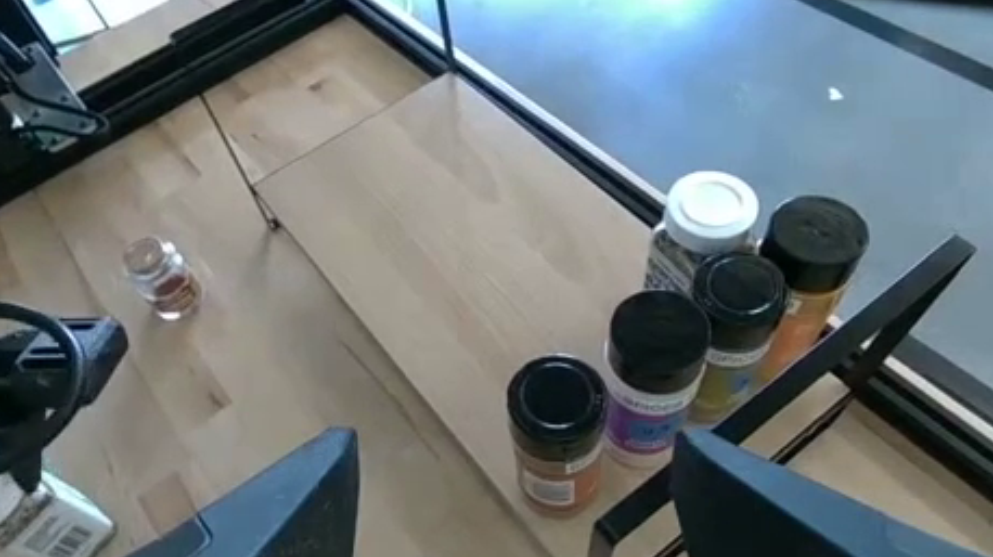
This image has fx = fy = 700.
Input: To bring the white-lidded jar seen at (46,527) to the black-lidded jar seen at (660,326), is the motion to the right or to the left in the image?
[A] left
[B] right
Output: B
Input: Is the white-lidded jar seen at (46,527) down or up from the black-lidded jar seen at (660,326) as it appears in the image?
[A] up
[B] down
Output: B
